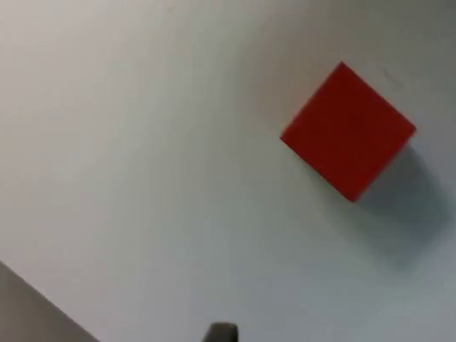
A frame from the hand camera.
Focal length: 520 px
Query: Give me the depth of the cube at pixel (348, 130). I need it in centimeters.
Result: 25.9 cm
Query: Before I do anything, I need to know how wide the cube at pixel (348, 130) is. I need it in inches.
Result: 2.0 in
